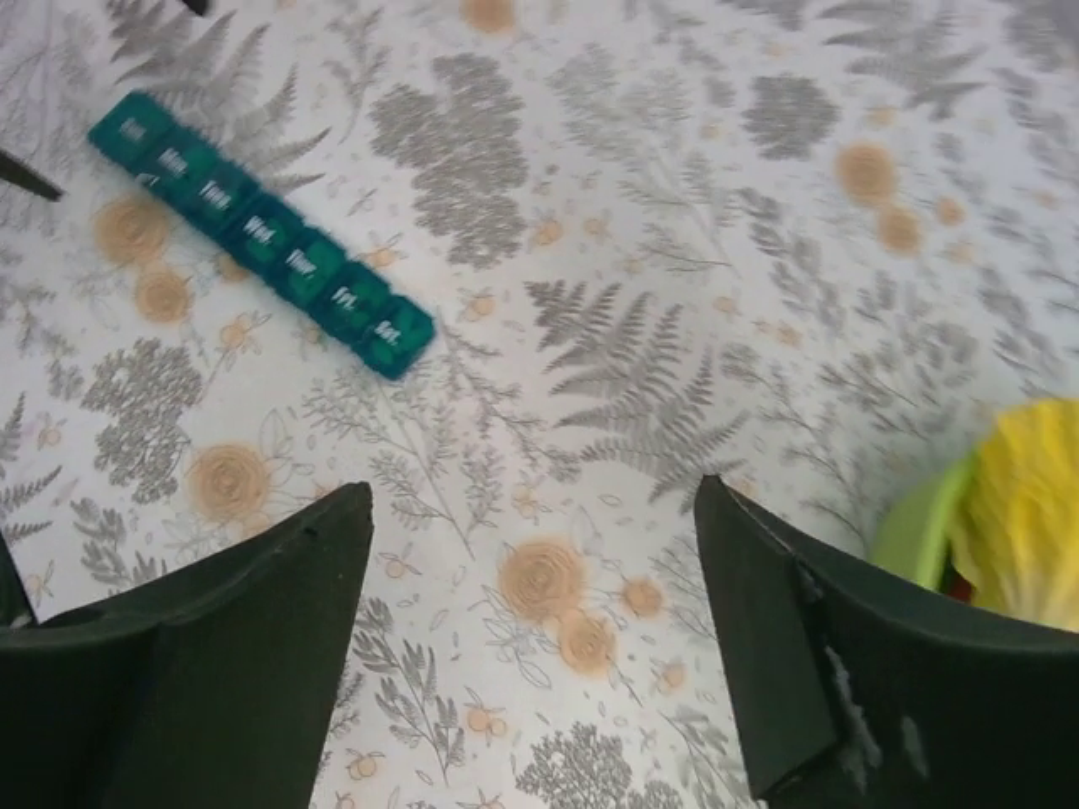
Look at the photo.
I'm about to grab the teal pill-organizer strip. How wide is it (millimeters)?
Just about 39 mm.
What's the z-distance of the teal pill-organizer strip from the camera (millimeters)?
Roughly 336 mm from the viewpoint.
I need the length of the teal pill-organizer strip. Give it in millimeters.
201 mm.
